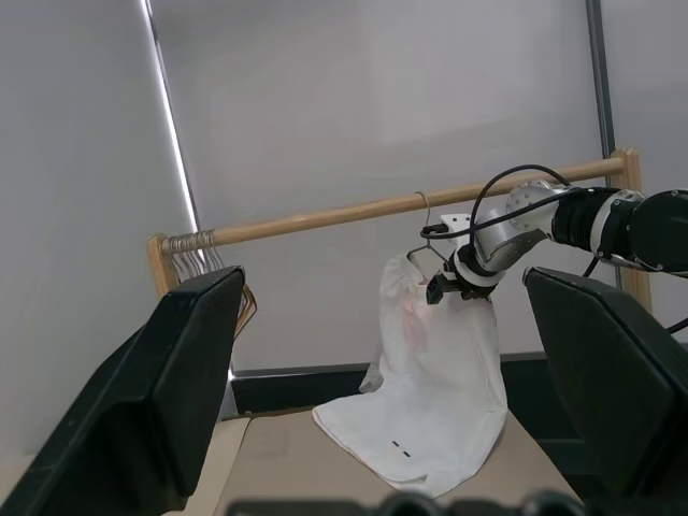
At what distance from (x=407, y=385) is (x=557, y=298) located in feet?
2.073

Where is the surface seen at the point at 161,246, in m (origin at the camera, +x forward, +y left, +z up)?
(0.707, 0.307, 0.023)

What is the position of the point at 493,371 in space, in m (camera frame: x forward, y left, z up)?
(0.594, -0.210, -0.157)

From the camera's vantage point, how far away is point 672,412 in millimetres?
61

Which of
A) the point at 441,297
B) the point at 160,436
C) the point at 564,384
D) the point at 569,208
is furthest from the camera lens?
the point at 441,297

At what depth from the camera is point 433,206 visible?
638 mm

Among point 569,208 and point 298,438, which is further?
point 298,438

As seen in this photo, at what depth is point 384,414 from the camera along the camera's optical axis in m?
0.637

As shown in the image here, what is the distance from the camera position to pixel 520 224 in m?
0.453

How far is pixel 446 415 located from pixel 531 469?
0.478 feet

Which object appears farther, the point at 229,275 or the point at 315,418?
the point at 315,418

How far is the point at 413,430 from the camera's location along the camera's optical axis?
583 millimetres

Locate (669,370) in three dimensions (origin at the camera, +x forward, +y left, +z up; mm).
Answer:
(62, -48, -16)

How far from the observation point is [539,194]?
0.435 metres

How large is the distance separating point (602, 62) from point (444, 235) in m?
0.788

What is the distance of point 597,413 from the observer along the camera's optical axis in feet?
0.251

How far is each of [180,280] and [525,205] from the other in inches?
22.22

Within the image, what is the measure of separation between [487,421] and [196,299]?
0.570 metres

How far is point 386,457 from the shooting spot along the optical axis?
541 mm

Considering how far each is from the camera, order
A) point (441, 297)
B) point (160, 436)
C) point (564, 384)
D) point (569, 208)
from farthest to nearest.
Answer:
point (441, 297)
point (569, 208)
point (564, 384)
point (160, 436)

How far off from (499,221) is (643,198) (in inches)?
5.40

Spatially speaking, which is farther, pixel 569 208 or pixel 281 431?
pixel 281 431

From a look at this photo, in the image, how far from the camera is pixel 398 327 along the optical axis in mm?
721
